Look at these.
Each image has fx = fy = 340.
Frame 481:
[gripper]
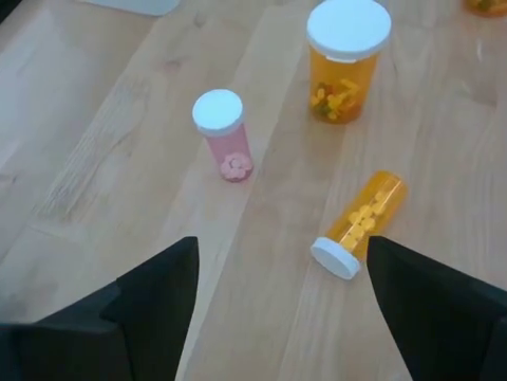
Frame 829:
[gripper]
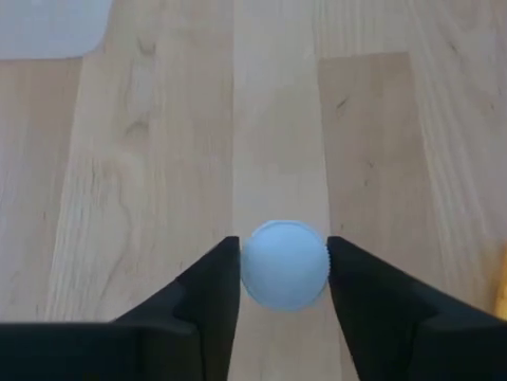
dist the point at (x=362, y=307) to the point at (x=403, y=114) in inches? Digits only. 4.8
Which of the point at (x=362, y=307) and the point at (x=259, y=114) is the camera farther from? point at (x=259, y=114)
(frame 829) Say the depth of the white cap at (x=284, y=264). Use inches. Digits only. 3.9
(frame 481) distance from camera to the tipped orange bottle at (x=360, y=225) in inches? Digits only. 7.4
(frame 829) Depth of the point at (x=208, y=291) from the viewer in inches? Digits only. 2.7
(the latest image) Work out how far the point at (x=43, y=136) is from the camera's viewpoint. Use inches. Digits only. 7.7
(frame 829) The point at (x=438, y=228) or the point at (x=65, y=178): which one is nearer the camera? point at (x=438, y=228)
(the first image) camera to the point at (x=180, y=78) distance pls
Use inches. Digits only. 10.7
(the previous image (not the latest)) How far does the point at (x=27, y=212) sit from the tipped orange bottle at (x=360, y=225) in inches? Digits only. 8.6
